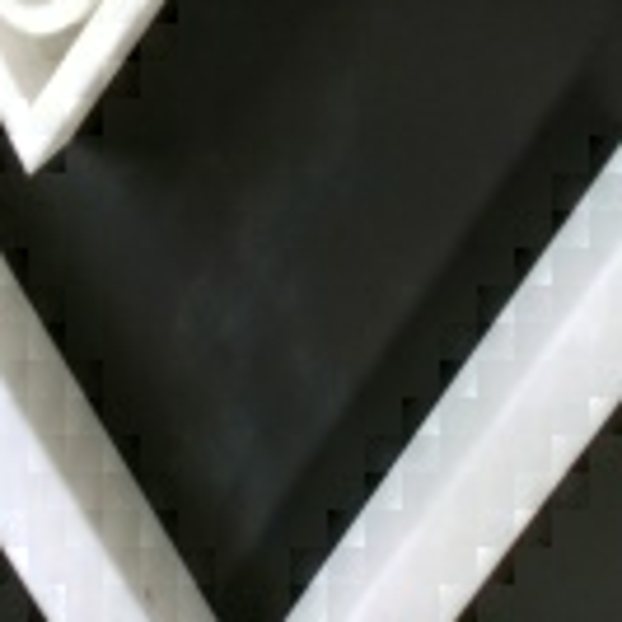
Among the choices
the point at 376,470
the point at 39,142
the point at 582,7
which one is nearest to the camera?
the point at 39,142

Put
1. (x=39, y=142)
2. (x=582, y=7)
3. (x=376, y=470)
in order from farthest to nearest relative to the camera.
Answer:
(x=376, y=470) → (x=582, y=7) → (x=39, y=142)

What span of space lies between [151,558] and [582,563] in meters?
0.136

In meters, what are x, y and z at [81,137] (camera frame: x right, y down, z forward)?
(-0.066, -0.028, 0.215)

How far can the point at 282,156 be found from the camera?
216 millimetres

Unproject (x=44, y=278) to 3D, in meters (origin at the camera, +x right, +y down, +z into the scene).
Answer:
(-0.079, -0.005, 0.222)

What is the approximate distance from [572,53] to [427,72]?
0.042 m

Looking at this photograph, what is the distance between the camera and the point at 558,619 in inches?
9.42

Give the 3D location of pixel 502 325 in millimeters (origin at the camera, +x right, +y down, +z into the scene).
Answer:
(57, 2, 219)

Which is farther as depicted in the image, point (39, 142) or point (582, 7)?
point (582, 7)

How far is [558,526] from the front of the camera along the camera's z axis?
0.768 ft

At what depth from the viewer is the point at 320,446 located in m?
0.230

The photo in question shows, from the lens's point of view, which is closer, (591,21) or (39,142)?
(39,142)

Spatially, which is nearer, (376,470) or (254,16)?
(254,16)

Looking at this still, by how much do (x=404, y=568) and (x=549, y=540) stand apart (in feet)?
0.194

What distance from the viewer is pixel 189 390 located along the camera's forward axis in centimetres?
22.7

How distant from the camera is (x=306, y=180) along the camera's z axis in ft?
0.712

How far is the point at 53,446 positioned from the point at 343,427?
8.4 centimetres

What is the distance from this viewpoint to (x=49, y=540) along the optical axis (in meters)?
0.205

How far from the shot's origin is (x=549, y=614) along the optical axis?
0.785 ft

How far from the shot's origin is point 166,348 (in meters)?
0.225

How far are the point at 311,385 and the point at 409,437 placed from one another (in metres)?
0.032

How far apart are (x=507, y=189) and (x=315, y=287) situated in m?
0.059
